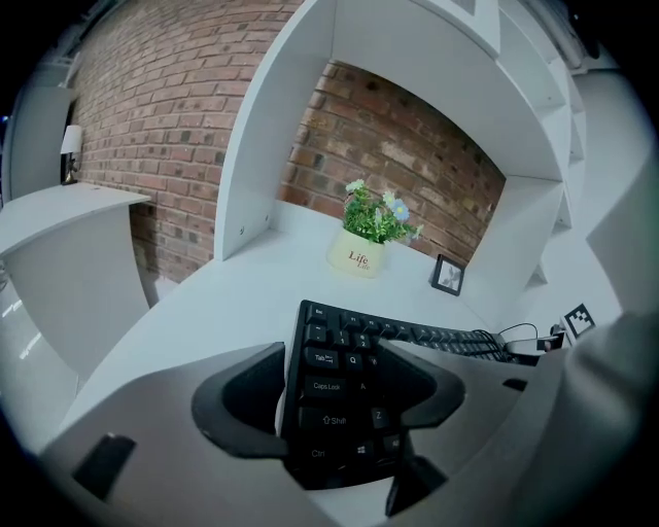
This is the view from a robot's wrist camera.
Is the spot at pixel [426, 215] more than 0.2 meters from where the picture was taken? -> yes
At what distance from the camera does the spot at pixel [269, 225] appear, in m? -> about 0.387 meters
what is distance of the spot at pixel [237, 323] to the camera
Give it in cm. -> about 12.8 centimeters
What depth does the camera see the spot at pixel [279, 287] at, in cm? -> about 20.2 centimeters
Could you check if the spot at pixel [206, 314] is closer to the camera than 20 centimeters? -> yes
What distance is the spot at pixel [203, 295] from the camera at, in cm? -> about 13.6 centimeters
